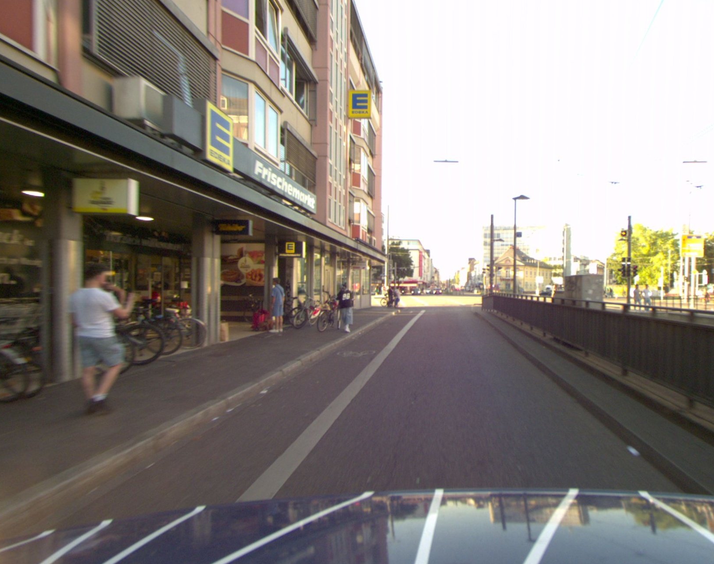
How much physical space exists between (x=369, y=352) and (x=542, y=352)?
4358 millimetres

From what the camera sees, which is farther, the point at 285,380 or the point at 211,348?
the point at 211,348

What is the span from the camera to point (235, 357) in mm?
9526

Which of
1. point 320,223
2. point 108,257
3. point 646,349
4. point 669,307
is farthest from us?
point 669,307

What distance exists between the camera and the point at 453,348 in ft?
33.7

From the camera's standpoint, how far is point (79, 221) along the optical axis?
646 centimetres

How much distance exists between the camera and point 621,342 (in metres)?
4.64

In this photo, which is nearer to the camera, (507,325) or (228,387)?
(228,387)

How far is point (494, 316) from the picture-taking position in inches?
664

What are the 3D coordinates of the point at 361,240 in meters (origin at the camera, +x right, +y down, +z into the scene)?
(0.44, -2.38, 23.76)

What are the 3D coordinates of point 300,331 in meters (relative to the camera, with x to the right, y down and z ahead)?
(-1.72, 1.66, 13.80)

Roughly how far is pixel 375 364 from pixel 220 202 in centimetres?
453

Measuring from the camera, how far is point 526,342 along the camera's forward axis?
31.2ft

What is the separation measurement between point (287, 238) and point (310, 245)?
181 cm

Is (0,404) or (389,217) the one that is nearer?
(0,404)

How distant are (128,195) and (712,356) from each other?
7429 mm

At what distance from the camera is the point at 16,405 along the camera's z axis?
551 centimetres

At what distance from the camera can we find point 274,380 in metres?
7.33

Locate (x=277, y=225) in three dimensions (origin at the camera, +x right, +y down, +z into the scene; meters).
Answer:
(-1.95, -1.48, 11.18)

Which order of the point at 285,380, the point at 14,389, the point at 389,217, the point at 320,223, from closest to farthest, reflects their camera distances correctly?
the point at 14,389
the point at 285,380
the point at 320,223
the point at 389,217

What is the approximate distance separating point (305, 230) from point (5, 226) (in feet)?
20.8

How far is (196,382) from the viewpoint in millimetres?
7256

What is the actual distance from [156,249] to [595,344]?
39.6ft
